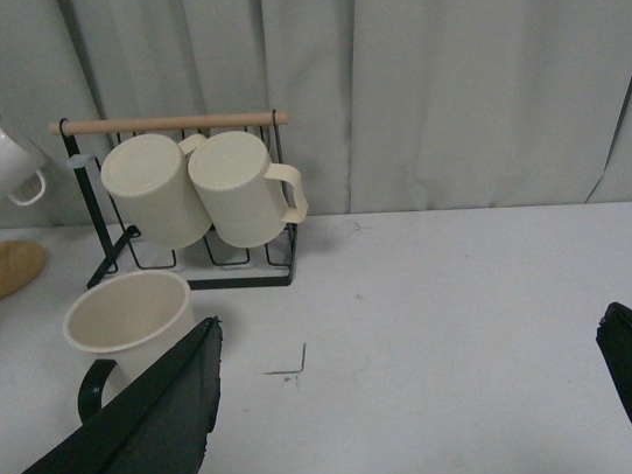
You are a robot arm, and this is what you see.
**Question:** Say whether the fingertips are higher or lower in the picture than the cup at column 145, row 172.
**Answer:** The fingertips are lower in the picture.

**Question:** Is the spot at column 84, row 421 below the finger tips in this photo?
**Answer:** Yes.

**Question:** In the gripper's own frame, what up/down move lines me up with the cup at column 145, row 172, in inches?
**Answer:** The gripper should go 4.2 in down.

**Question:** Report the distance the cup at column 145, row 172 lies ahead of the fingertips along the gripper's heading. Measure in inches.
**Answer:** About 12.0 in.

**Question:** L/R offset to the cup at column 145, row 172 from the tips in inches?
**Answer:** It's 7.8 in to the left.

